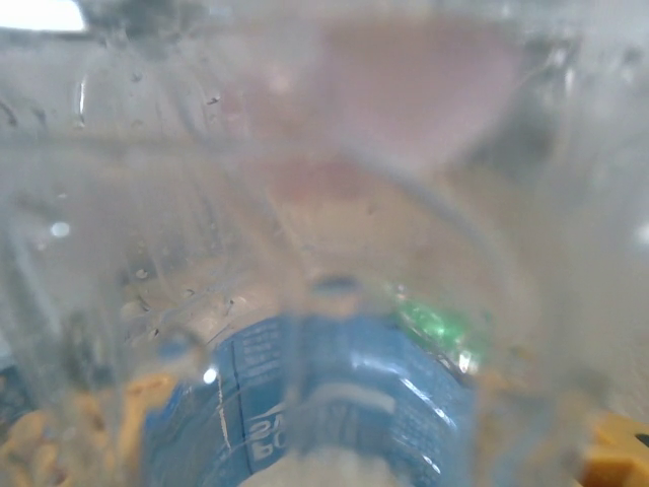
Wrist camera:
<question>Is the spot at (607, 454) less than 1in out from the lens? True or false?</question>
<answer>False</answer>
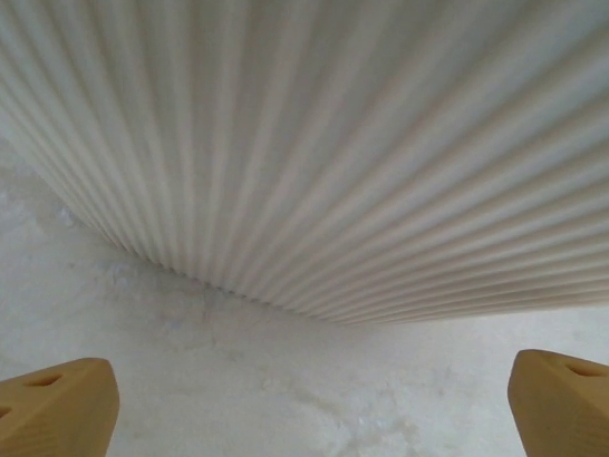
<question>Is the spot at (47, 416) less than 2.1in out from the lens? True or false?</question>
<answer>False</answer>
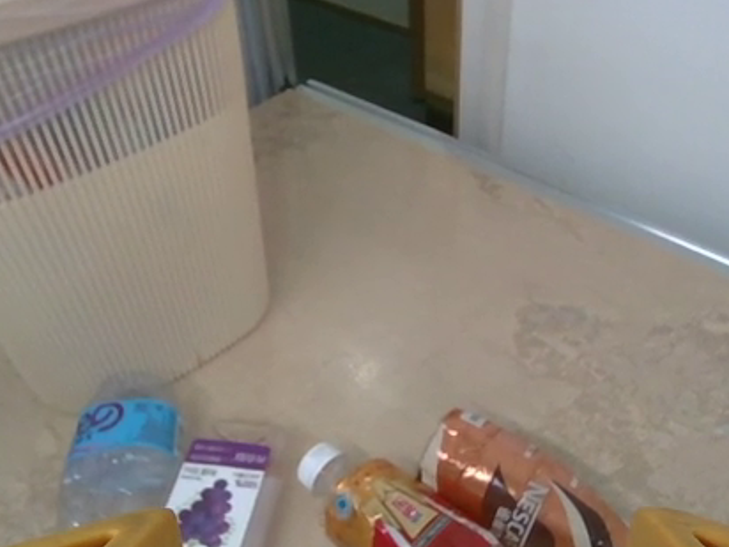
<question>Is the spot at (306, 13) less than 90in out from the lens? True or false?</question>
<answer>False</answer>
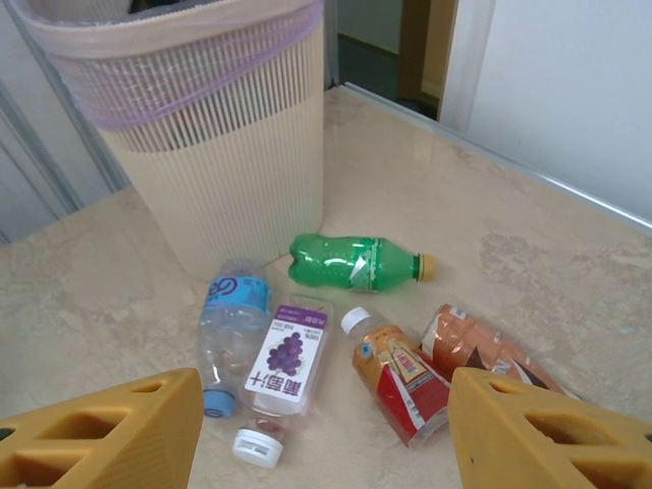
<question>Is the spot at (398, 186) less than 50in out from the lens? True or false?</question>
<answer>True</answer>
